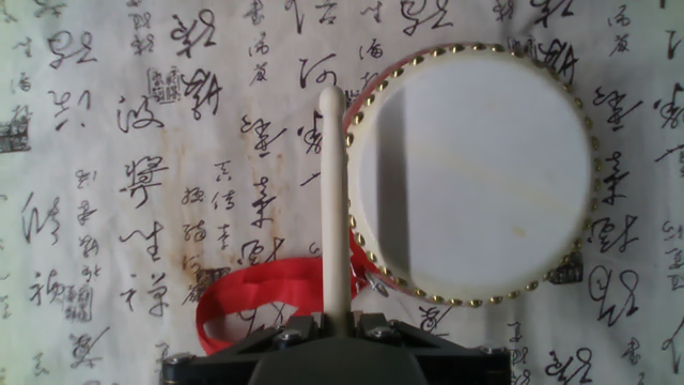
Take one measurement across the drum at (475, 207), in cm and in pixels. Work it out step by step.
Physical size ≈ 16.3 cm
Edges: (465, 44), (481, 304)
Apparent size = sqrt((481 - 465)^2 + (304 - 44)^2) = 260 px
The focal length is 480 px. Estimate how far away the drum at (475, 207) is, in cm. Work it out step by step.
Depth = focal length * physical size / apparent size = 480 * 16.3 / 260 = 30.1 cm
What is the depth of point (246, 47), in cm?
41.2
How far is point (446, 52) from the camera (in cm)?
30.1
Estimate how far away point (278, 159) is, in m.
0.415
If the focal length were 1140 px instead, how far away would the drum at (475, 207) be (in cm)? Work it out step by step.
Depth = focal length * physical size / apparent size = 1140 * 16.3 / 260 = 71.5 cm
